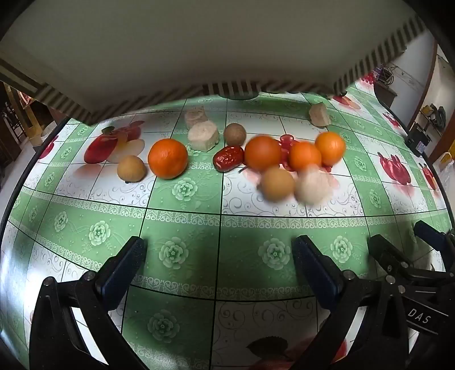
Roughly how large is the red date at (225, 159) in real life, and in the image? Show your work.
Physical size ≈ 2.8 cm
Endpoints: (214, 166), (243, 149)
Size in pixels = √((243 - 214)² + (166 - 149)²) = 34 px
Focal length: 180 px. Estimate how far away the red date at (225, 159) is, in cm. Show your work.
Depth = focal length × physical size / size in pixels = 180 × 2.8 / 34 = 14.8 cm
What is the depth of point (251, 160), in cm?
13.5
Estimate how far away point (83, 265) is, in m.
0.096
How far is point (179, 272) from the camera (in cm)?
10.1
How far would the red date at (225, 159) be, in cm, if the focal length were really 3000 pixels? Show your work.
Depth = focal length × physical size / size in pixels = 3000 × 2.8 / 34 = 247.1 cm
